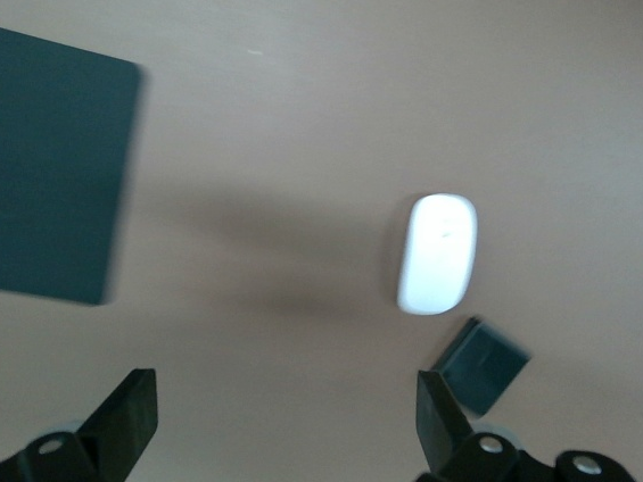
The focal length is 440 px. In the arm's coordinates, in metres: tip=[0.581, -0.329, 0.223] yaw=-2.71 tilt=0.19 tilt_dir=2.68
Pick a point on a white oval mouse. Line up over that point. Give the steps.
White oval mouse: at (437, 254)
Where the gripper would land: (270, 224)
Gap right in the picture ≈ 0.148 m
Gap up in the picture ≈ -0.032 m
Picture right, in the arm's axes = (cos(yaw), sin(yaw)) = (cos(-2.71), sin(-2.71)) = (-0.908, -0.418)
Picture up, in the arm's axes = (-sin(yaw), cos(yaw)) = (0.418, -0.908)
Move = gap right × picture right + gap up × picture up = 0.148 × (-0.908, -0.418) + (-0.032) × (0.418, -0.908) = (-0.148, -0.033) m
Target = tip + move = (0.581, -0.329) + (-0.148, -0.033) = (0.433, -0.362) m
Length of the move = √((-0.148)² + (-0.033)²) = 0.152 m
Lined up already (within 0.02 m)? 0.152 ≥ 0.02, so no
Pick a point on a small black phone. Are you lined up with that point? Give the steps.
Small black phone: at (483, 364)
Where the gripper would land: (270, 224)
Gap right in the picture ≈ 0.205 m
Gap up in the picture ≈ -0.156 m
Picture right, in the arm's axes = (cos(yaw), sin(yaw)) = (cos(-2.71), sin(-2.71)) = (-0.908, -0.418)
Picture up, in the arm's axes = (-sin(yaw), cos(yaw)) = (0.418, -0.908)
Move = gap right × picture right + gap up × picture up = 0.205 × (-0.908, -0.418) + (-0.156) × (0.418, -0.908) = (-0.251, 0.056) m
Target = tip + move = (0.581, -0.329) + (-0.251, 0.056) = (0.330, -0.273) m
Length of the move = √((-0.251)² + 0.056²) = 0.257 m
Lined up (within 0.02 m)? 0.257 ≥ 0.02, so no
